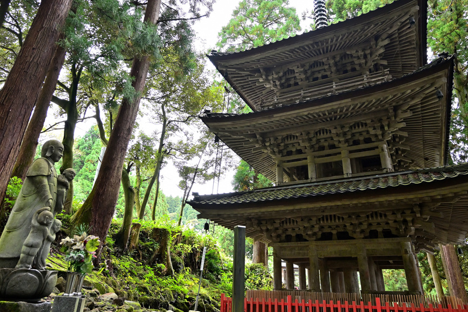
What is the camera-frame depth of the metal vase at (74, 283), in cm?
366.4
